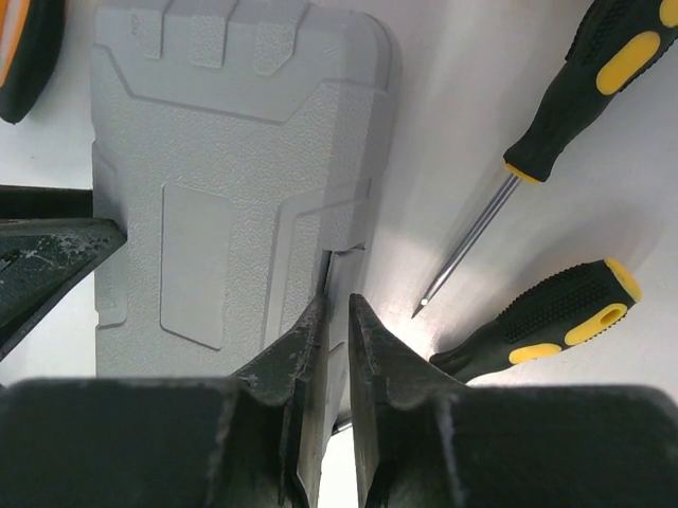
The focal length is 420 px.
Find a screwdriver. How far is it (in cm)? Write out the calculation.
Location: (573, 306)
Opposite edges: (521, 297), (549, 354)
Apparent size = sqrt((549 - 521)^2 + (354 - 297)^2) = 64 px
Actual size ≈ 2.3 cm
Depth = focal length * actual size / apparent size = 420 * 2.3 / 64 = 15.1 cm
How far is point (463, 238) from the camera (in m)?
0.170
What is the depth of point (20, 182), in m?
0.253
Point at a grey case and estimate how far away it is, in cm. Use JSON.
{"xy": [244, 113], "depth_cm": 14.0}
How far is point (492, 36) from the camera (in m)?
0.151
